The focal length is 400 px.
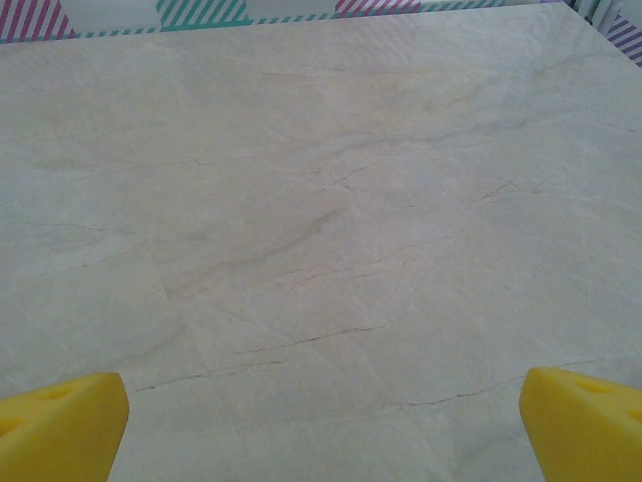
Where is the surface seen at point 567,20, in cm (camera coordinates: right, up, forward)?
(22.1, 19.5, 34.5)

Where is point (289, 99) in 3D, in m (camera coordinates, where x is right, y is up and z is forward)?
(-0.019, 0.102, 0.283)

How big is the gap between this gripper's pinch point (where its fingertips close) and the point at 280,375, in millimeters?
70

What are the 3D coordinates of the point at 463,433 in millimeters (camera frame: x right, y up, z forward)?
(54, -69, 142)

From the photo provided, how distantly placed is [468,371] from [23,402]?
0.144 metres

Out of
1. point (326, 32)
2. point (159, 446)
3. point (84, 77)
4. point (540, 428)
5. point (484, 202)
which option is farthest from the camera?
point (326, 32)

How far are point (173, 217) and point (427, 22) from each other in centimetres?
29.2

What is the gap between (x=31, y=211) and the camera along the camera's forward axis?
223mm

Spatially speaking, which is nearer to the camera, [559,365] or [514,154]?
[559,365]

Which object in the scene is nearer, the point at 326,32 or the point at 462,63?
the point at 462,63

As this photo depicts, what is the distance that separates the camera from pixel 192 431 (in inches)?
5.76

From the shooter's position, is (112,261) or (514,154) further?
(514,154)

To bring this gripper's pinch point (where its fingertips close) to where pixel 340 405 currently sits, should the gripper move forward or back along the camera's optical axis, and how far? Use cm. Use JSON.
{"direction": "forward", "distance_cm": 5.7}

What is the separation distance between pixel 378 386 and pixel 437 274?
61 mm

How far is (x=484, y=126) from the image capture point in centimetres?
25.5

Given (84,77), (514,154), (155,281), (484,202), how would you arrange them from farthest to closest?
(84,77), (514,154), (484,202), (155,281)

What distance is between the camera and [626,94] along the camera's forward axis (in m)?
0.270

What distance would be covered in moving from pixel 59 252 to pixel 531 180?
259mm

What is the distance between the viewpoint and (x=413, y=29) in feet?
1.133

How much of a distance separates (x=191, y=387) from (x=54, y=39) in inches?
16.35

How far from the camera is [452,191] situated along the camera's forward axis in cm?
21.9

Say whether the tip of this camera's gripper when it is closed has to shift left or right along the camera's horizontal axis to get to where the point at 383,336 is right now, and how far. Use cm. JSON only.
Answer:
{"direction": "right", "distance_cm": 2.7}

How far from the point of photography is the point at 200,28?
15.63 inches

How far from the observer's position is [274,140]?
0.255 metres

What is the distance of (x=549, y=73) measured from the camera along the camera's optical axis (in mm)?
291

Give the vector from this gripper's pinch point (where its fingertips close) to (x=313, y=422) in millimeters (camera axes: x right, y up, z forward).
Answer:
(-3, -32, 54)

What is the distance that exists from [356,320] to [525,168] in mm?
141
